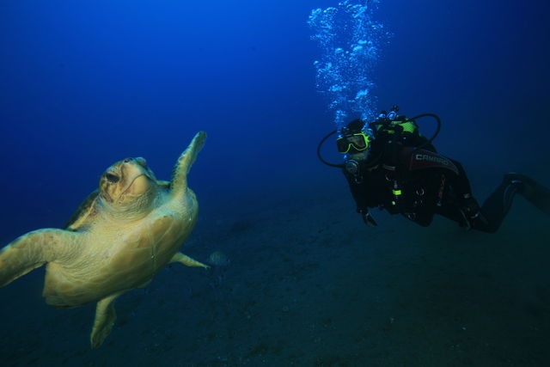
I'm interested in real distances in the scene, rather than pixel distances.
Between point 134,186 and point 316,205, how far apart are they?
29.2 feet

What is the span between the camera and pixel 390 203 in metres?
3.54

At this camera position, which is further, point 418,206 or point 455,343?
point 418,206

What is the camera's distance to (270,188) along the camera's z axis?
2119cm

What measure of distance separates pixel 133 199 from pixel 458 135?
92.5 feet

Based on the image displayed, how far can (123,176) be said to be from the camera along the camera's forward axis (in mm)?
2227

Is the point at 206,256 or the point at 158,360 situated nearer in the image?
the point at 158,360

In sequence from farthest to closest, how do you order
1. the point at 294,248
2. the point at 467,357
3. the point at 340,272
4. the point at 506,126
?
the point at 506,126 > the point at 294,248 > the point at 340,272 > the point at 467,357

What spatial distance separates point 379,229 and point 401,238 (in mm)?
892

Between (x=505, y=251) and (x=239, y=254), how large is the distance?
556 centimetres

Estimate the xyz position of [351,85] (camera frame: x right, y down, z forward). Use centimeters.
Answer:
(1149, -1481, 3653)

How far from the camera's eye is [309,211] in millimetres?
9703

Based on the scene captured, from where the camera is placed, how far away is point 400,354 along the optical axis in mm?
2541

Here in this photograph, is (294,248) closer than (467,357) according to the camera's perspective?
No

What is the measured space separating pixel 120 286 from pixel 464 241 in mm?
5637

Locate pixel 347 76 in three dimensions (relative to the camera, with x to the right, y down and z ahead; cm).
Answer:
(974, -1440, 3241)

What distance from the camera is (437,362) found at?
2.38m

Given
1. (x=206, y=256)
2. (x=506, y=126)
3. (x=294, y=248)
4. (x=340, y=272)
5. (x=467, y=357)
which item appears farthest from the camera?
(x=506, y=126)

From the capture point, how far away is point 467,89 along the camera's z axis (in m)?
47.9

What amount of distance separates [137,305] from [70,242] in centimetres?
355

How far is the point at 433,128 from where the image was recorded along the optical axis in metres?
39.5

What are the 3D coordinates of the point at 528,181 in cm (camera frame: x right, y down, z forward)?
(493, -3, 470)

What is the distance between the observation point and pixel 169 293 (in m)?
5.24
